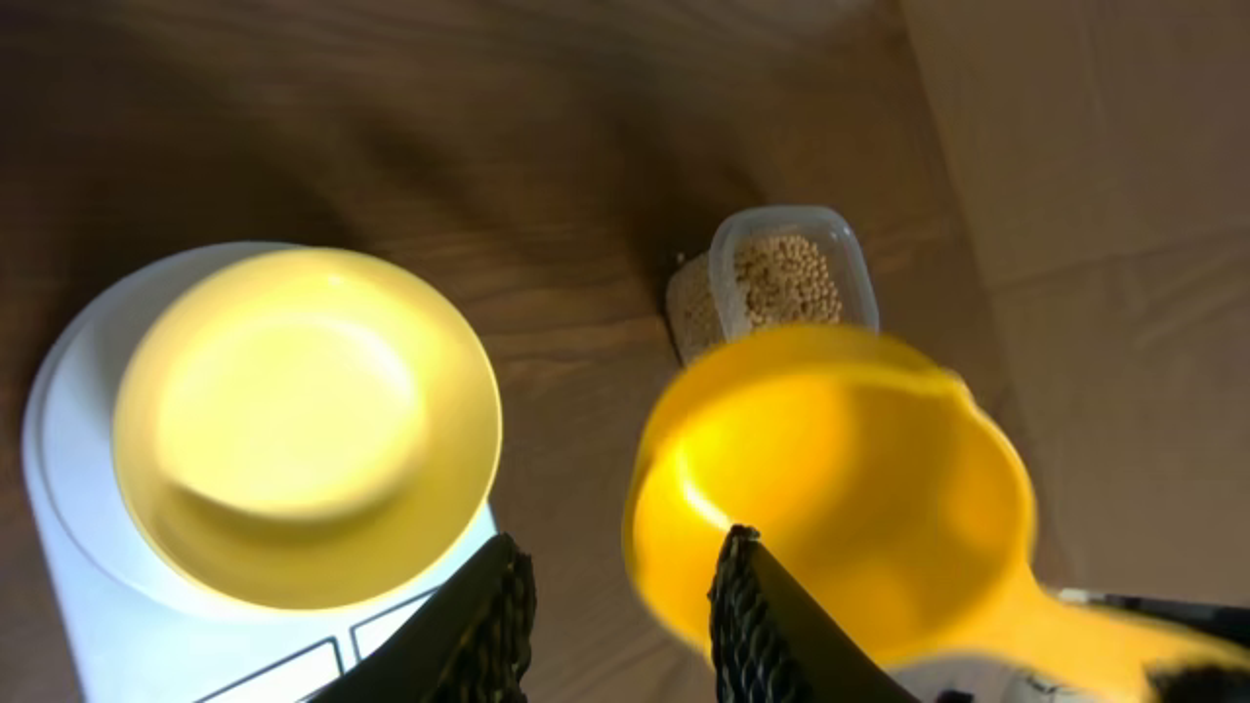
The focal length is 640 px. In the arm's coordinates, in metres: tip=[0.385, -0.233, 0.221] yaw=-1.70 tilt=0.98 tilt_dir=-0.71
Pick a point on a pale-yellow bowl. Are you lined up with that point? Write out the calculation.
Pale-yellow bowl: pixel (305, 413)
Going straight down, the gripper lands at: (318, 561)
Offset right in the image ≈ -0.008 m
Offset up in the image ≈ 0.053 m
Image right, in the arm's axes = (cos(yaw), sin(yaw)) = (cos(-1.70), sin(-1.70)) = (-0.129, -0.992)
Image up, in the arm's axes = (-sin(yaw), cos(yaw)) = (0.992, -0.129)
Move = offset right * image right + offset up * image up = -0.008 * (-0.129, -0.992) + 0.053 * (0.992, -0.129) = (0.054, 0.001) m
Goal = tip + move = (0.385, -0.233) + (0.054, 0.001) = (0.439, -0.232) m
Length of the move = sqrt(0.054^2 + 0.001^2) = 0.054 m
Lined up (within 0.02 m)? 0.054 >= 0.02, so no
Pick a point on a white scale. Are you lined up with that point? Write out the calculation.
White scale: pixel (170, 645)
Going straight down, the gripper lands at: (318, 561)
Offset right in the image ≈ -0.034 m
Offset up in the image ≈ -0.028 m
Image right, in the arm's axes = (cos(yaw), sin(yaw)) = (cos(-1.70), sin(-1.70)) = (-0.129, -0.992)
Image up, in the arm's axes = (-sin(yaw), cos(yaw)) = (0.992, -0.129)
Move = offset right * image right + offset up * image up = -0.034 * (-0.129, -0.992) + (-0.028) * (0.992, -0.129) = (-0.023, 0.037) m
Goal = tip + move = (0.385, -0.233) + (-0.023, 0.037) = (0.362, -0.196) m
Length of the move = sqrt((-0.023)^2 + 0.037^2) = 0.044 m
Lined up (within 0.02 m)? 0.044 >= 0.02, so no
